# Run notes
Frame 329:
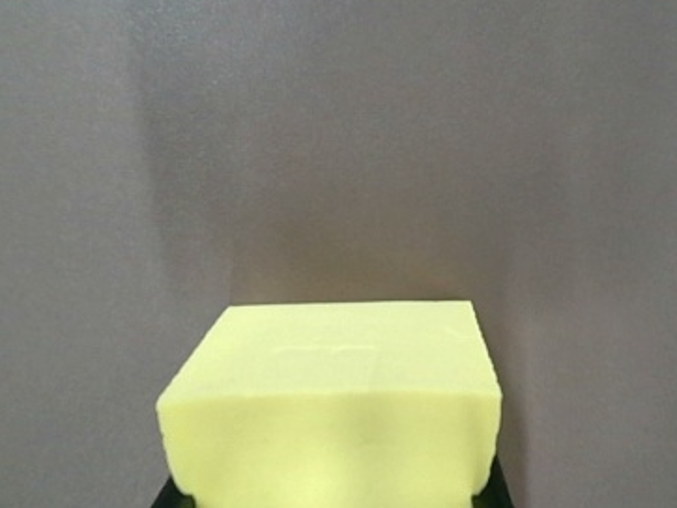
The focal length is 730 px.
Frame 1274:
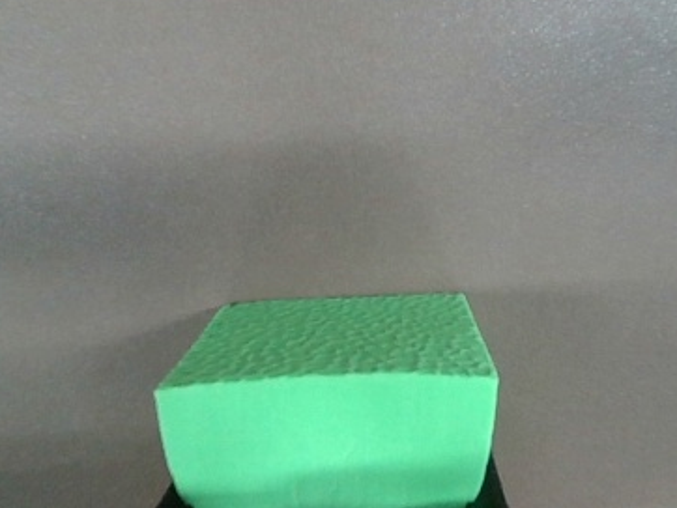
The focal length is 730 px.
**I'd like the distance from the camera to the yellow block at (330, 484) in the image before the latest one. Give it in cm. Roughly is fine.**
13

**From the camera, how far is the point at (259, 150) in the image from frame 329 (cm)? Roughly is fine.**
18

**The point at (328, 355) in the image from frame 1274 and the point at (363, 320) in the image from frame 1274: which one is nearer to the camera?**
point at (328, 355) in the image from frame 1274

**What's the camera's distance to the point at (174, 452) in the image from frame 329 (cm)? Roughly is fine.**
13

